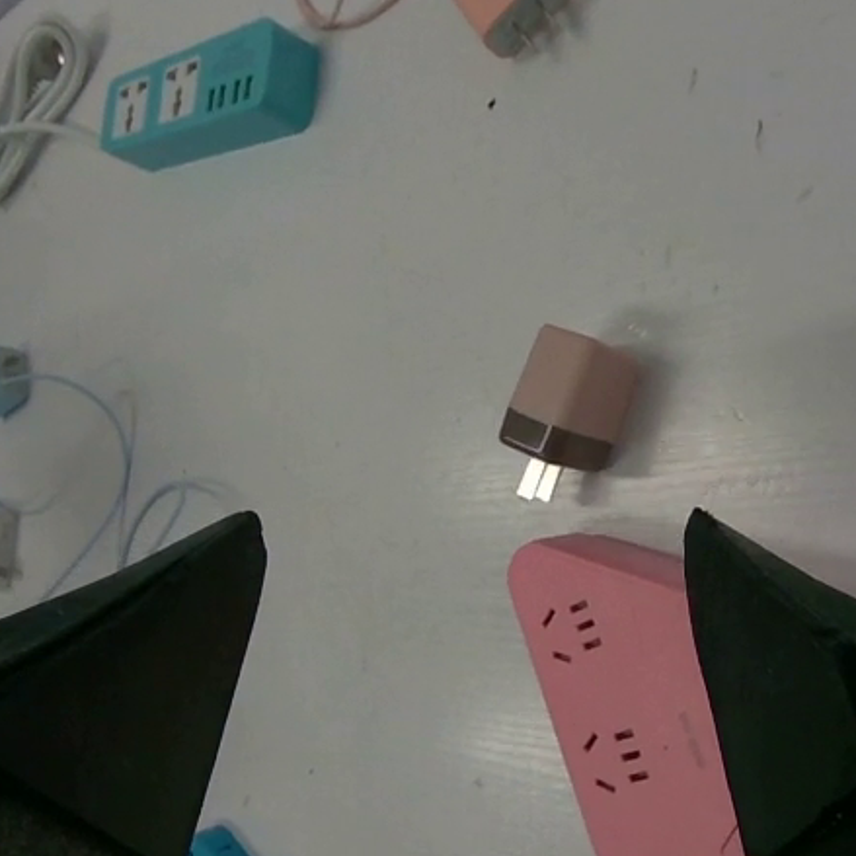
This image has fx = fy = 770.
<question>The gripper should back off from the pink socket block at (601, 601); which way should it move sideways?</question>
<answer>left</answer>
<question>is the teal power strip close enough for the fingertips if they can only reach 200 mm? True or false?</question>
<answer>False.</answer>
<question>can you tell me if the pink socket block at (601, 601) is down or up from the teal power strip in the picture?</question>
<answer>down</answer>
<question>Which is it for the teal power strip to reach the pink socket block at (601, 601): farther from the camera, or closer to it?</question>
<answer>closer</answer>
